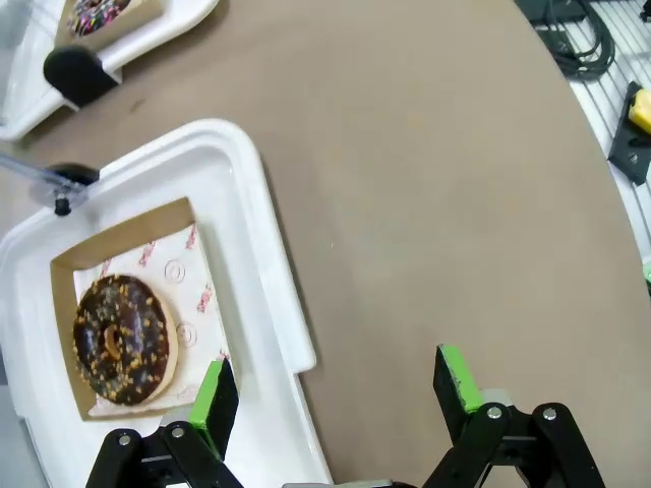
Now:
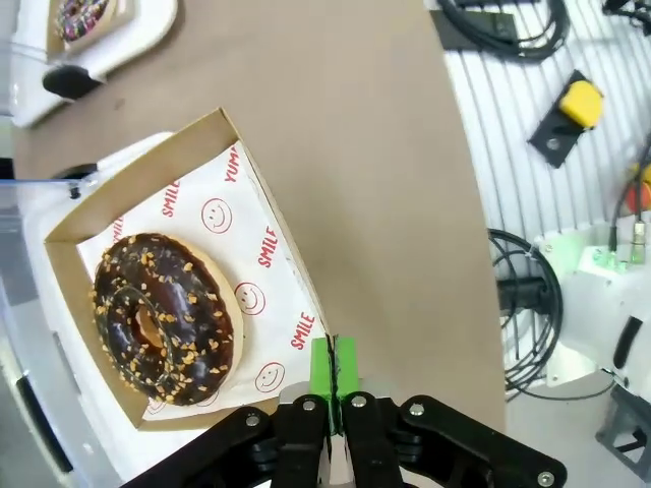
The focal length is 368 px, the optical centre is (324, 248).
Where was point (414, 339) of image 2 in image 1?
[567, 394]
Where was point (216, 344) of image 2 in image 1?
moved
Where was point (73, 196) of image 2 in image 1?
[61, 211]
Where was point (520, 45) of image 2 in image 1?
[579, 59]
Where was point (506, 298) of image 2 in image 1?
hidden
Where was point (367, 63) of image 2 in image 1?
[461, 45]
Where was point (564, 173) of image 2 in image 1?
[646, 189]
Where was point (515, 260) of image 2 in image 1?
hidden
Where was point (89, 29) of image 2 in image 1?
[108, 20]
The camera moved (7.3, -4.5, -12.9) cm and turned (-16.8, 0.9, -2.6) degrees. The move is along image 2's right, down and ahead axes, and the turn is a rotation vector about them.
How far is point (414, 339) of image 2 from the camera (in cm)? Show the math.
Match in image 1: (567, 394)
Lens distortion: too large to triangulate
Depth by eye: about 35.9 cm
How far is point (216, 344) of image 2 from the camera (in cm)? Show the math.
Match in image 1: it moved, so can't triangulate
Depth by eye: about 15.4 cm
